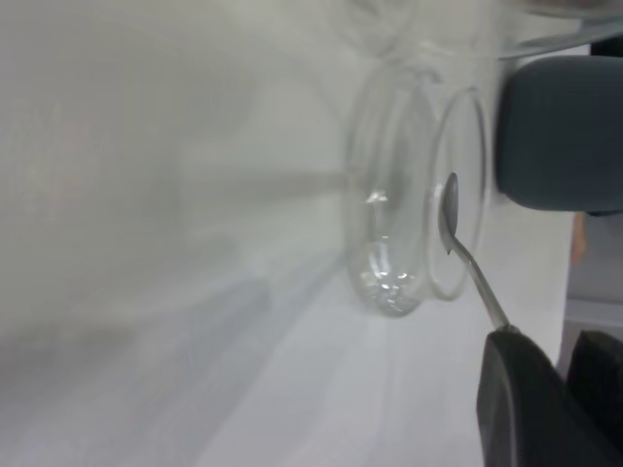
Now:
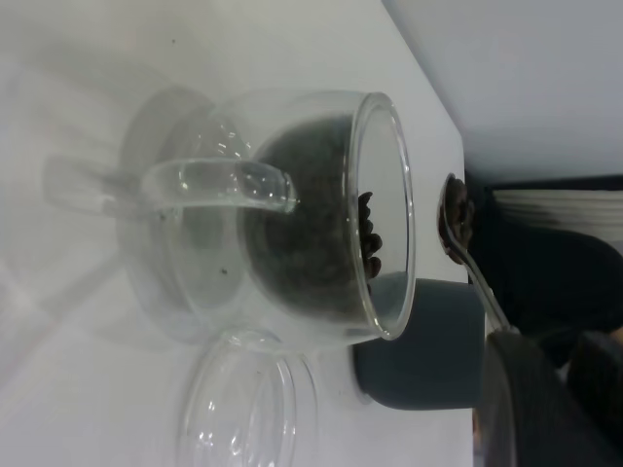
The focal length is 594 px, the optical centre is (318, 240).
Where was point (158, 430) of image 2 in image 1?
[322, 165]
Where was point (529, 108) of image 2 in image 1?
out of view
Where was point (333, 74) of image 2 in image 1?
out of view
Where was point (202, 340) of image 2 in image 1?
[365, 68]
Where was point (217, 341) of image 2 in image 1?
[379, 75]
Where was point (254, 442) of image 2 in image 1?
[407, 212]
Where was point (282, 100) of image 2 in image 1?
out of view
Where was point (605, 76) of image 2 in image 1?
out of view
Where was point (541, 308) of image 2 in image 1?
out of view
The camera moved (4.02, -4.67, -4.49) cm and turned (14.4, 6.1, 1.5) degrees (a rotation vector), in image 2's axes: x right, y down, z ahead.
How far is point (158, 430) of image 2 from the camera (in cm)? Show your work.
Match in image 1: (322, 165)
Lens distortion: small
With the camera's turn undone = (322, 165) rotated by (-14.4, -6.1, -1.5) degrees = (258, 316)
Parallax in y = 316 - 430 = -114 px
Pixels from centre = 316 - 240 = 76 px
Depth = (focal length * move down - pixels from centre * move ahead) / parallax = (594 * (-4.67) - 76 * (-4.49)) / (-114) = (-2773.98 - (-341.24)) / (-114) = -2432.74 / (-114) = 21.3 cm
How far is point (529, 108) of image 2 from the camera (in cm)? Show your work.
Match in image 1: out of view, so can't triangulate
Estimated depth ≈ 81.7 cm
